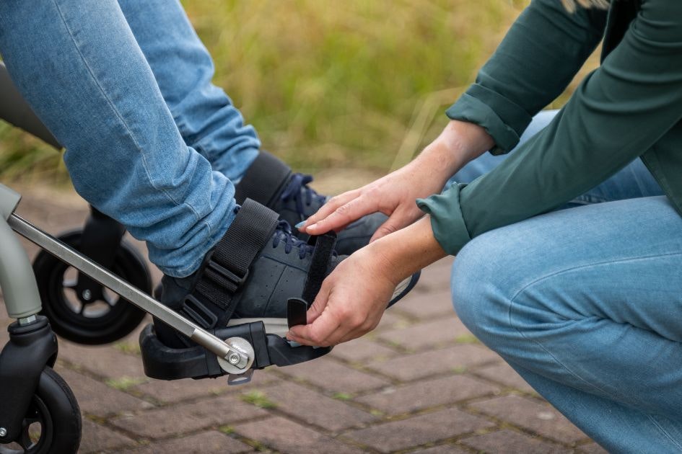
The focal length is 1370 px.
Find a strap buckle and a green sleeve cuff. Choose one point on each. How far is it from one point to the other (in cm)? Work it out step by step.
Strap buckle: at (227, 273), depth ~ 147.0 cm
Green sleeve cuff: at (491, 116), depth ~ 153.4 cm
Offset across the image ~ 33.9 cm
Depth offset = 153.4 - 147.0 = 6.4 cm
Total distance = sqrt(offset across the image**2 + depth offset**2) = sqrt(33.9**2 + 6.4**2) = 34.5 cm
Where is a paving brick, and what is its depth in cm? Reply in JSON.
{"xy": [187, 417], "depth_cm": 175.1}
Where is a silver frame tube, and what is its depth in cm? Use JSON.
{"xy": [126, 292], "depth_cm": 145.9}
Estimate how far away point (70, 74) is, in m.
1.37
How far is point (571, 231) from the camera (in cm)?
134.9
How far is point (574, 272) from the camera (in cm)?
133.3
